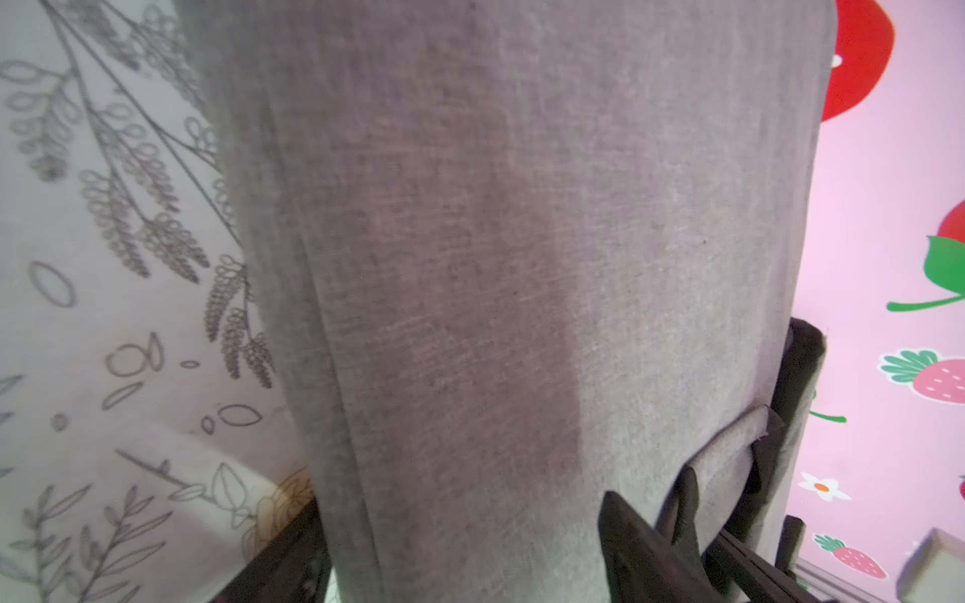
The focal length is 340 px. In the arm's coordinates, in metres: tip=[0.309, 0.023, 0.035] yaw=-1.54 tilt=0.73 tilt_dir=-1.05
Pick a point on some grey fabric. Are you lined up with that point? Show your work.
Grey fabric: pixel (517, 183)
Spot straight below the gripper: (427, 463)
Error right in the image ≈ 0.005 m
Error up in the image ≈ 0.080 m
Image right, in the arm's axes = (cos(yaw), sin(yaw)) = (cos(-1.54), sin(-1.54)) = (0.031, -1.000)
Image up, in the arm's axes = (-sin(yaw), cos(yaw)) = (1.000, 0.031)
Move = error right × image right + error up × image up = 0.005 × (0.031, -1.000) + 0.080 × (1.000, 0.031) = (0.080, -0.003) m
Goal = tip + move = (0.309, 0.023) + (0.080, -0.003) = (0.389, 0.020) m
Distance to move = √(0.080² + (-0.003)²) = 0.080 m
Lined up (within 0.02 m)? 0.080 ≥ 0.02, so no
